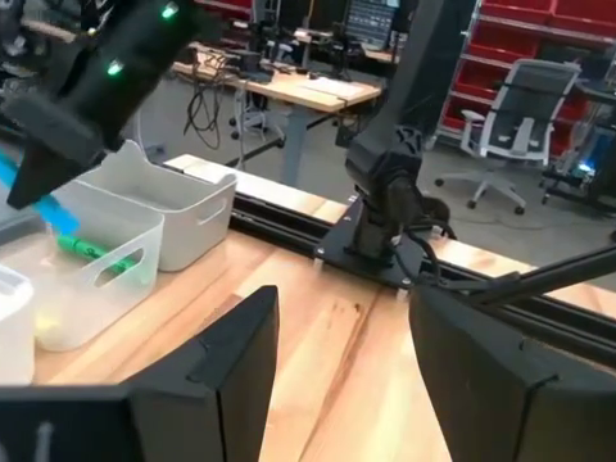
> What's the camera's distance to point (x=254, y=114)?
Approx. 335.3 centimeters
> Which is further into the scene, point (x=45, y=309) or point (x=515, y=431)?
Point (x=45, y=309)
> In terms of distance from the camera, does point (x=179, y=119) exceed point (x=221, y=322)?
Yes
